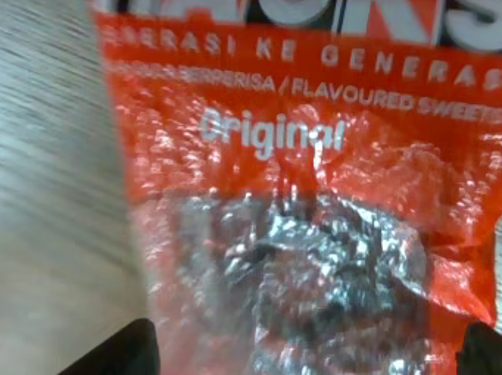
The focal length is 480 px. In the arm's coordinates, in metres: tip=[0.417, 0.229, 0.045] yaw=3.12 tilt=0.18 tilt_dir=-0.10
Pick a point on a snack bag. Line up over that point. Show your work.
Snack bag: pixel (345, 41)
Where the gripper would land: (338, 219)
Offset right in the picture ≈ 0.003 m
Offset up in the picture ≈ 0.054 m
Picture right, in the arm's axes = (cos(yaw), sin(yaw)) = (cos(3.12), sin(3.12)) = (-1.000, 0.022)
Picture up, in the arm's axes = (-sin(yaw), cos(yaw)) = (-0.022, -1.000)
Move = offset right × picture right + offset up × picture up = 0.003 × (-1.000, 0.022) + 0.054 × (-0.022, -1.000) = (-0.004, -0.054) m
Goal = tip + move = (0.417, 0.229) + (-0.004, -0.054) = (0.413, 0.175) m
Length of the move = √((-0.004)² + (-0.054)²) = 0.054 m
Lined up already (within 0.02 m)? 0.054 ≥ 0.02, so no
